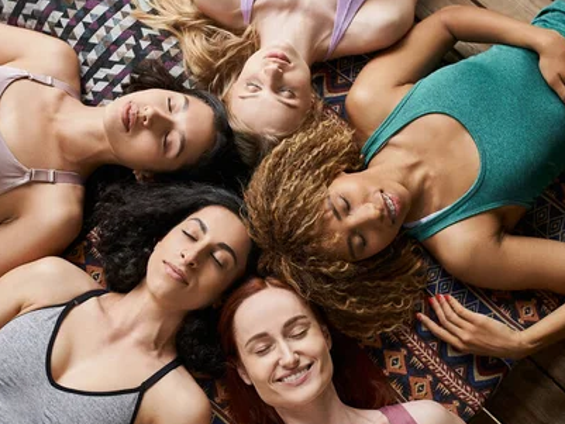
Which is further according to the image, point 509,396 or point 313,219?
point 509,396

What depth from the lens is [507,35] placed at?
2.98m

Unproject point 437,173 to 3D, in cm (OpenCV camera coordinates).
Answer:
(59, -14, 287)

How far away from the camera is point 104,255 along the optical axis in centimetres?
286

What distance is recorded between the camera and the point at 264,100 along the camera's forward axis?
9.00 feet

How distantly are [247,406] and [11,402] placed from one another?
845mm

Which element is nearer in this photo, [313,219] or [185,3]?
[313,219]

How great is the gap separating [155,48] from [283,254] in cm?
111

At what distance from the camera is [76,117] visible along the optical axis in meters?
2.89

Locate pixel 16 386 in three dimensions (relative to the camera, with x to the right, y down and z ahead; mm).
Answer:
(-929, 610, 2577)

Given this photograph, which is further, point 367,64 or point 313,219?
point 367,64

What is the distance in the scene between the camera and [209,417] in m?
2.67

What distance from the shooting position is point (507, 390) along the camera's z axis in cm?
312

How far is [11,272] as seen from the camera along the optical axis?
8.94 ft

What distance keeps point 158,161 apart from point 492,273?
52.0 inches

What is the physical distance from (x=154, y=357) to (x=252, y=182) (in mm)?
738

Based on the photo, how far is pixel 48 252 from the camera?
2.83 metres

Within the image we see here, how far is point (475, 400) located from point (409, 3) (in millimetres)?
1634

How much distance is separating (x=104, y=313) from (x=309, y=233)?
0.82 metres

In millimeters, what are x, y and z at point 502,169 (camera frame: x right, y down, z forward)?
(821, -158, 2822)

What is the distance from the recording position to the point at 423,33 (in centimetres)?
310
